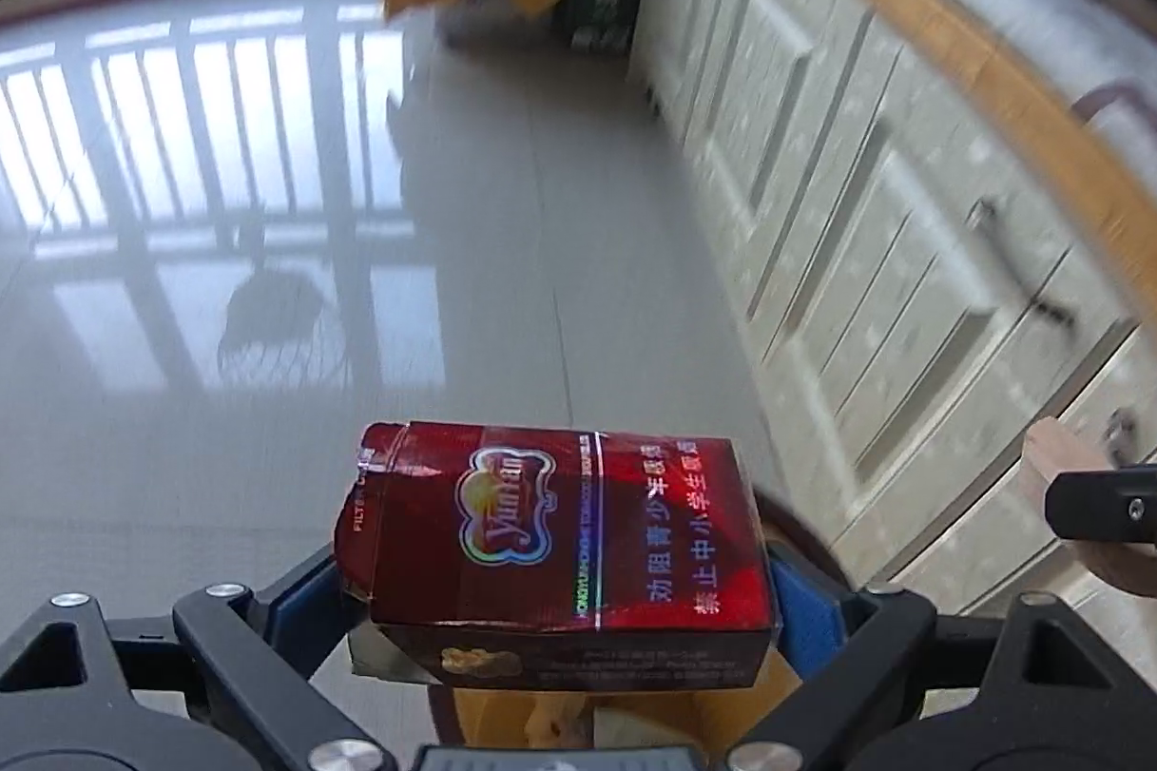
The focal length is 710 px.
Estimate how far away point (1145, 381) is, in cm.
26.6
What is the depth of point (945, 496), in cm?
44.1
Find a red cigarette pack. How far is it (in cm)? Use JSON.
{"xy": [558, 536], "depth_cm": 12.6}
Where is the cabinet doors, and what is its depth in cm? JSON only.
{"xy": [891, 227], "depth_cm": 50.3}
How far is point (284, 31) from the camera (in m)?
1.323
